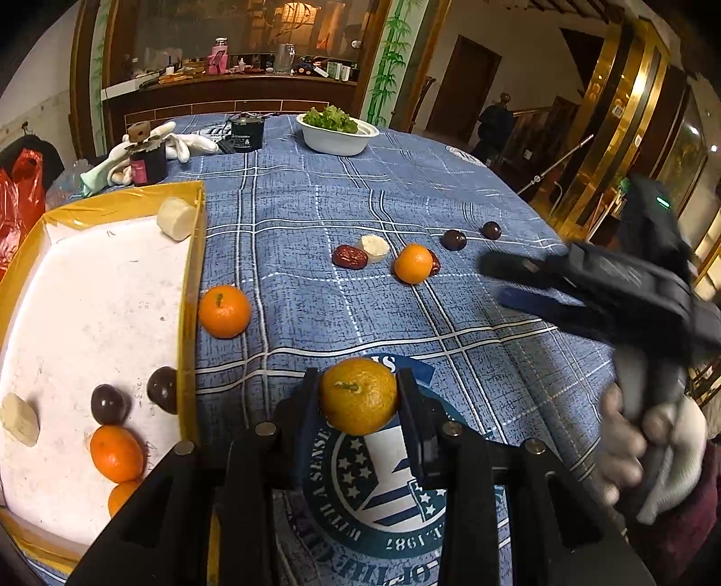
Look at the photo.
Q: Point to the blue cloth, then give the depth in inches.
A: 316,217, 11.4 inches
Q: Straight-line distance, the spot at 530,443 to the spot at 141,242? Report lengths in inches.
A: 12.6
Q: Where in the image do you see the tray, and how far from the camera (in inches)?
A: 192,253, 6.7 inches
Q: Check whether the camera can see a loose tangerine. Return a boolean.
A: true
